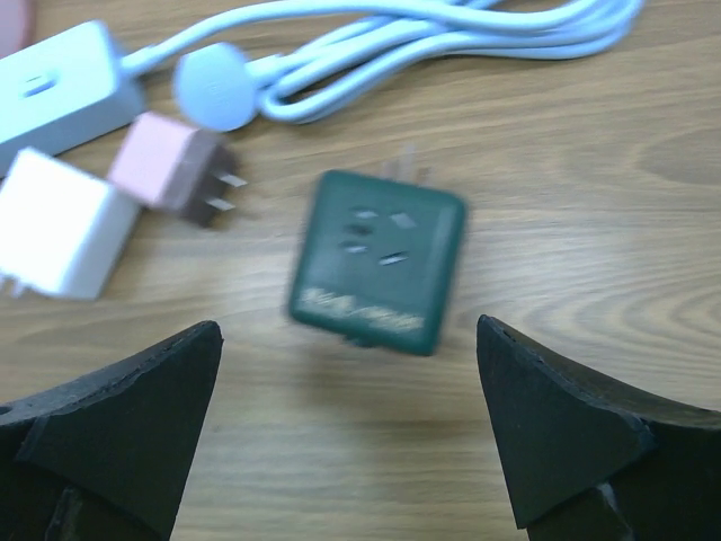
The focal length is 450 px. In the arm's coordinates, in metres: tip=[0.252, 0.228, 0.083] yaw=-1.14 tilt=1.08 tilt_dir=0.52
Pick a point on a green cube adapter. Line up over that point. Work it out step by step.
Green cube adapter: pixel (377, 263)
Where the gripper would land: (347, 331)
Offset right in the image ≈ 0.011 m
Offset up in the image ≈ 0.021 m
Image right, in the arm's axes = (cos(yaw), sin(yaw)) = (cos(-1.14), sin(-1.14)) = (0.418, -0.909)
Image up, in the arm's axes = (-sin(yaw), cos(yaw)) = (0.909, 0.418)
Move = offset right · image right + offset up · image up = 0.011 · (0.418, -0.909) + 0.021 · (0.909, 0.418) = (0.024, -0.001) m
Goal = tip + move = (0.252, 0.228) + (0.024, -0.001) = (0.276, 0.227) m
Length of the move = √(0.024² + (-0.001)²) = 0.024 m
Already lined up (within 0.02 m)? 0.024 ≥ 0.02, so no
